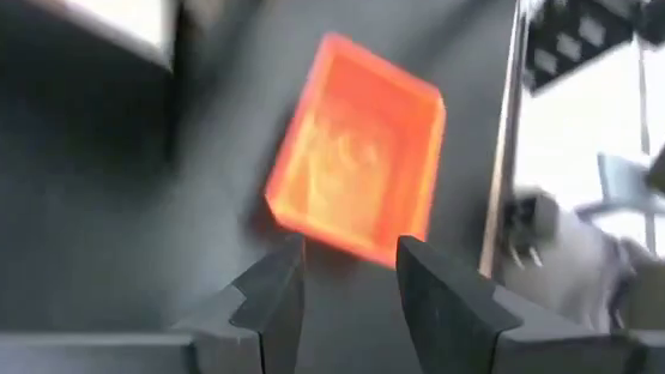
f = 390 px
Input: Is the distance from the camera to the spot at column 165, row 271 smaller than the distance from the camera to the spot at column 356, row 84? True or false?
Output: true
Input: How much farther away does the red-orange basket seen at column 357, row 169 sit than the spot at column 186, row 233?
Output: 7.2 cm
Input: In this picture, how far from the camera is the spot at column 423, row 8?
Output: 45.0 cm
Input: Looking at this photo, what's the depth of the spot at column 177, row 175?
Output: 28.8 cm
Input: In three-dimensional space, how far apart are the spot at column 356, row 84 and the red-orange basket seen at column 357, row 169?
Output: 7.5 cm
Input: The spot at column 253, row 0 is how far from the camera?
Output: 35.6 cm
Input: How far is the spot at column 177, row 175 from the spot at column 253, row 0?
Output: 18.4 cm
